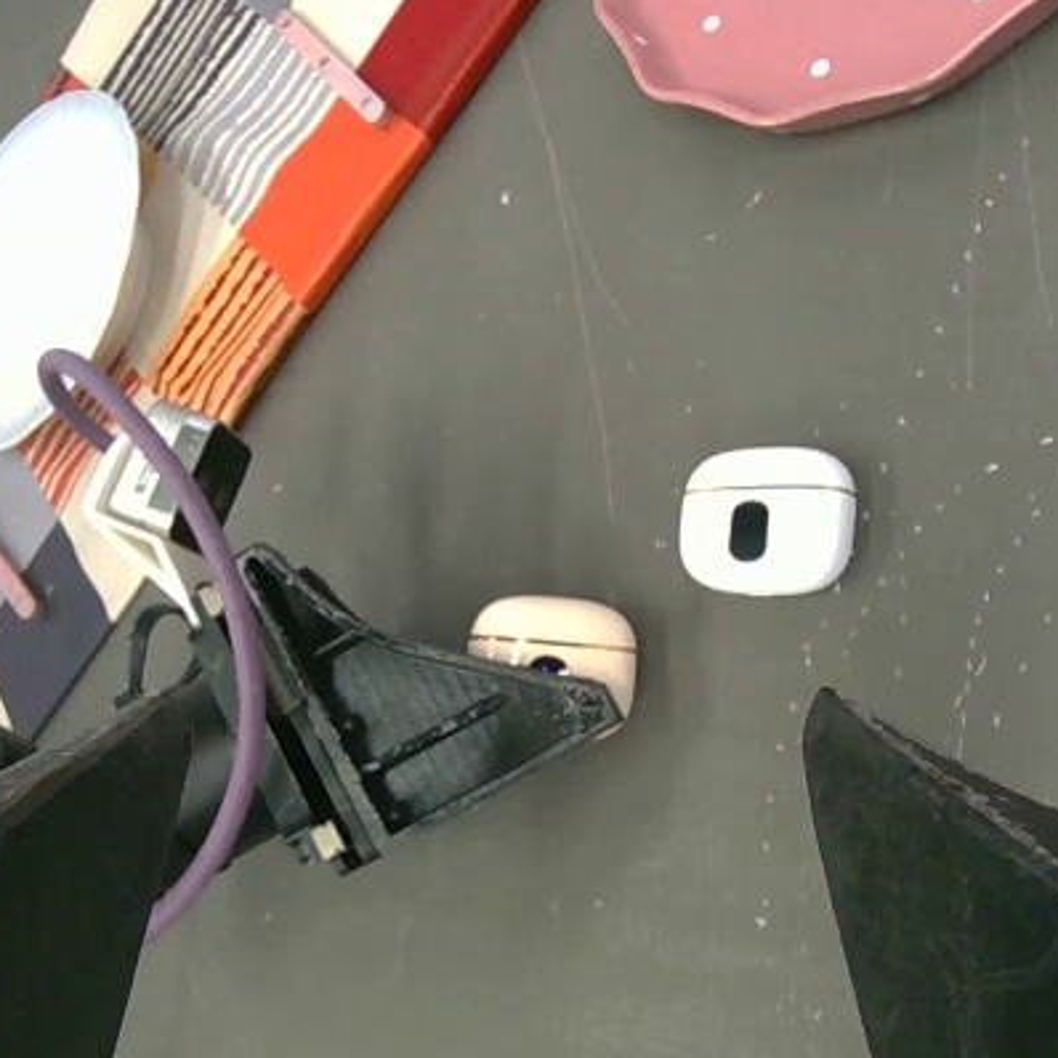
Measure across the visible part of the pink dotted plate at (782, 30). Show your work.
Physical span ≈ 14.4 cm
Edges: (610, 30), (1030, 30)
Apparent span = 1030 - 610 = 420 px
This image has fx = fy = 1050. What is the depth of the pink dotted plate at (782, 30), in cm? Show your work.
Depth = focal length × physical span / apparent span = 1050 × 14.4 / 420 = 36.0 cm
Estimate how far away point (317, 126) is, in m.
0.50
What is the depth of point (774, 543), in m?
0.31
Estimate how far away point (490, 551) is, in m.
0.39
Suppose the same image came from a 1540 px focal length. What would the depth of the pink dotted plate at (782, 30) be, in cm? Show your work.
Depth = focal length × physical span / apparent span = 1540 × 14.4 / 420 = 52.8 cm
